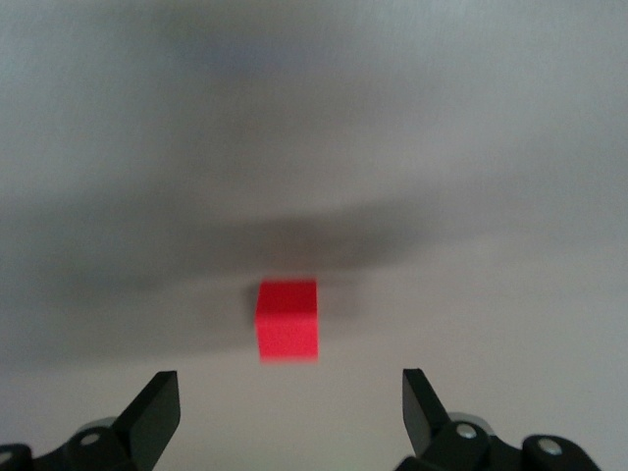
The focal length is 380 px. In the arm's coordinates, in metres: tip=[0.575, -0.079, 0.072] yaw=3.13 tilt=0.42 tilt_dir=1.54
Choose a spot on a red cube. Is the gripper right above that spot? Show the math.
Red cube: pixel (287, 311)
Where the gripper would land: (298, 265)
Offset right in the picture ≈ -0.007 m
Offset up in the picture ≈ -0.016 m
Picture right, in the arm's axes = (cos(yaw), sin(yaw)) = (cos(3.13), sin(3.13)) = (-1.000, 0.012)
Picture up, in the arm's axes = (-sin(yaw), cos(yaw)) = (-0.012, -1.000)
Move = offset right × picture right + offset up × picture up = -0.007 × (-1.000, 0.012) + (-0.016) × (-0.012, -1.000) = (0.007, 0.016) m
Goal = tip + move = (0.575, -0.079) + (0.007, 0.016) = (0.582, -0.063) m
Distance to move = √(0.007² + 0.016²) = 0.017 m
Lined up (within 0.02 m)? 0.017 < 0.02, so yes
